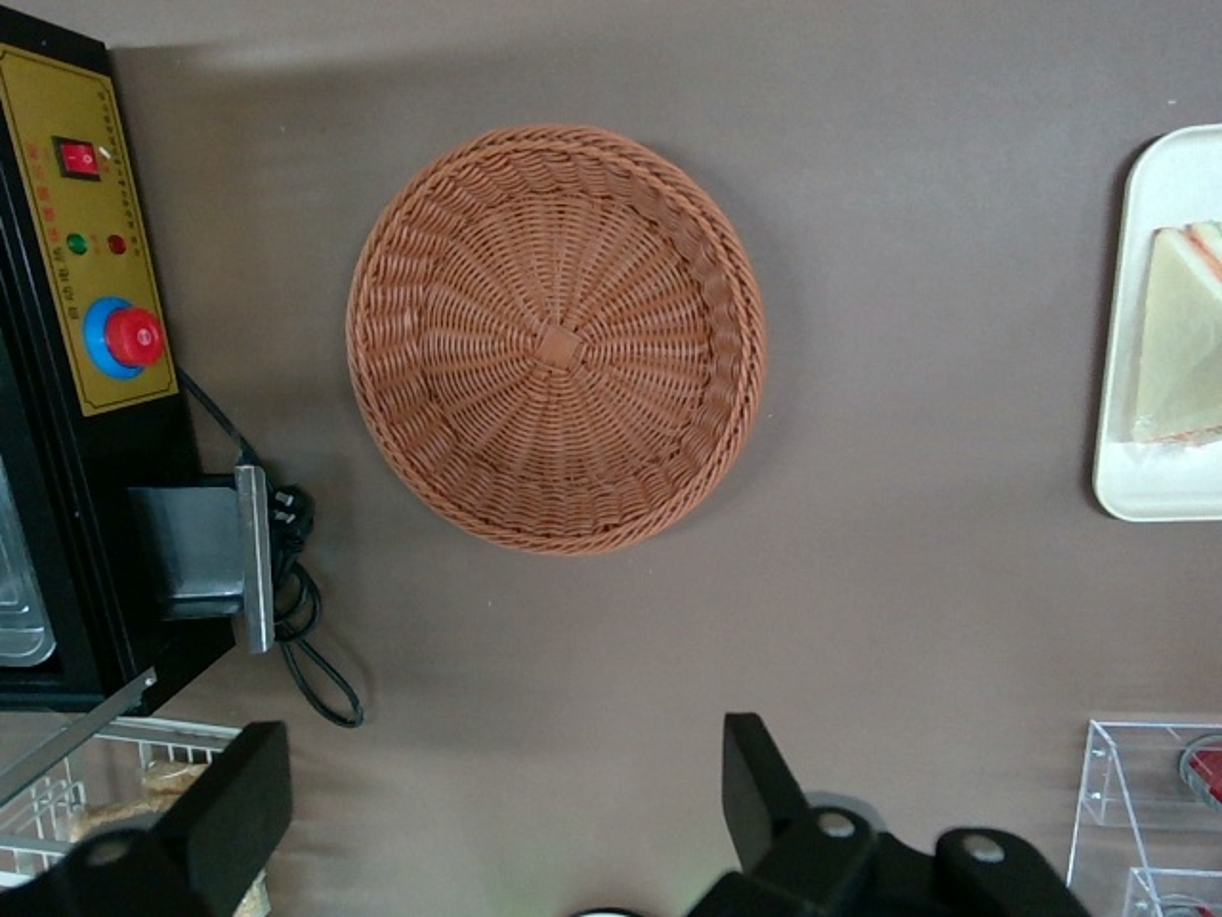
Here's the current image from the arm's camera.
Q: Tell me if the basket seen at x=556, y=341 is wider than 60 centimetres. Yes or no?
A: No.
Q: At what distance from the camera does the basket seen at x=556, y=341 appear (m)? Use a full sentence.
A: The range from the camera to the basket seen at x=556, y=341 is 0.545 metres.
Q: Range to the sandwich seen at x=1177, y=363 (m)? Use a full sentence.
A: The camera sees the sandwich seen at x=1177, y=363 at a depth of 0.510 metres.
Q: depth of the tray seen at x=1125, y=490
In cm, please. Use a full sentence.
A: Relative to the camera, the tray seen at x=1125, y=490 sits at a depth of 53.8 centimetres.
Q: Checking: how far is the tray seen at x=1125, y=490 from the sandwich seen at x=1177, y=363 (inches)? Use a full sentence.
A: The real-world distance between the tray seen at x=1125, y=490 and the sandwich seen at x=1177, y=363 is approximately 3.7 inches.
